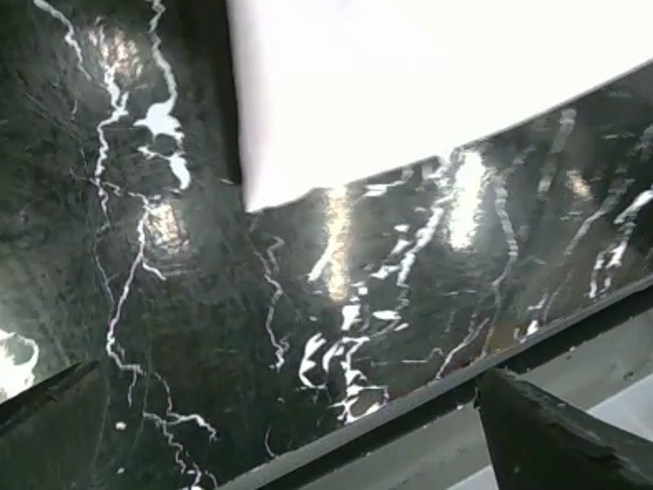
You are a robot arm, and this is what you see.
The surface at (225, 274) has a depth from the camera of 200 mm.
Measured from the camera, the closer of the surface at (605, 73) and the surface at (537, 338) is the surface at (605, 73).
The distance of the surface at (605, 73) from the surface at (225, 274) is about 134 mm.
Relative to the camera, the surface at (620, 394) sits at a depth of 527 mm.
